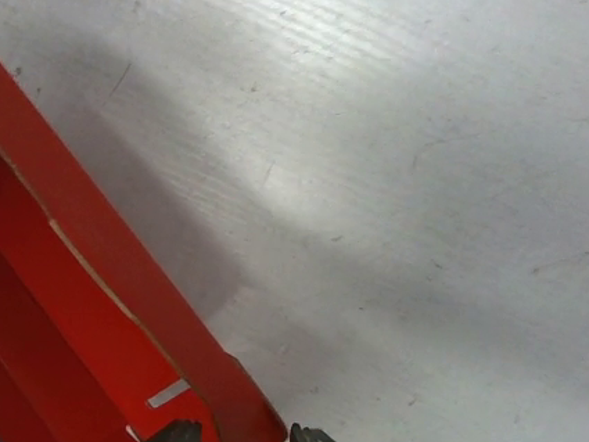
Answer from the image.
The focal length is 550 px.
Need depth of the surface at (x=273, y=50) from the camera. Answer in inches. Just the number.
7.4

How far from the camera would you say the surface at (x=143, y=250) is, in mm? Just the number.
159

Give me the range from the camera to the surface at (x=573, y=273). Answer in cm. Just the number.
19.5

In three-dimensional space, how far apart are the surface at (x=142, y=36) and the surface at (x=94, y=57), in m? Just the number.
0.020

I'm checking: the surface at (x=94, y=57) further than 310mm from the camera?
No.

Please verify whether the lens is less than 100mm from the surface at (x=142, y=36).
No.

